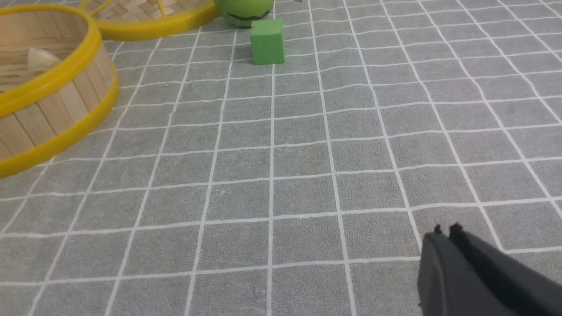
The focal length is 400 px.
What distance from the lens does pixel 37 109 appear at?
0.33 metres

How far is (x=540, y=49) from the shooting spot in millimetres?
422

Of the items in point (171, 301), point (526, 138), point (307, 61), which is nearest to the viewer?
point (171, 301)

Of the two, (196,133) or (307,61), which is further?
(307,61)

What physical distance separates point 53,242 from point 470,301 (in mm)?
287

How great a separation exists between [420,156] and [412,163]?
1.1cm

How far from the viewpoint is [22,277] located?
0.860 ft

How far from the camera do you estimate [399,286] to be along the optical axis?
23.4 centimetres

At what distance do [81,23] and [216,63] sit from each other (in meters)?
0.15

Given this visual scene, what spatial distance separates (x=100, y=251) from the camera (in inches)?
10.73

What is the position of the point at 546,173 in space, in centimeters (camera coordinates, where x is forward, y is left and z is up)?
(29.1, -18.7, -0.6)

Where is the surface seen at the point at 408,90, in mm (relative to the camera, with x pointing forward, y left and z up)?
(383, -115, 72)

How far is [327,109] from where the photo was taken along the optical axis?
37.2cm

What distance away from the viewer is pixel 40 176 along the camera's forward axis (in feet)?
1.10

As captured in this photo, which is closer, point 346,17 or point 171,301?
point 171,301

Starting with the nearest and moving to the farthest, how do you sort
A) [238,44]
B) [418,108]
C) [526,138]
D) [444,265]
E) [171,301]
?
1. [444,265]
2. [171,301]
3. [526,138]
4. [418,108]
5. [238,44]

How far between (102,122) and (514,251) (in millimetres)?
362

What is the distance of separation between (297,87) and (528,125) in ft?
0.69

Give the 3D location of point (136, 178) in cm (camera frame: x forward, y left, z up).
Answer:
(32.4, 12.4, -1.1)

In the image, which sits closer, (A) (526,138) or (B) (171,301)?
(B) (171,301)

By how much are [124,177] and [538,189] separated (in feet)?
1.02

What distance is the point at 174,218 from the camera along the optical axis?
28.9cm

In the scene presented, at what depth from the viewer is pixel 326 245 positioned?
0.26 meters
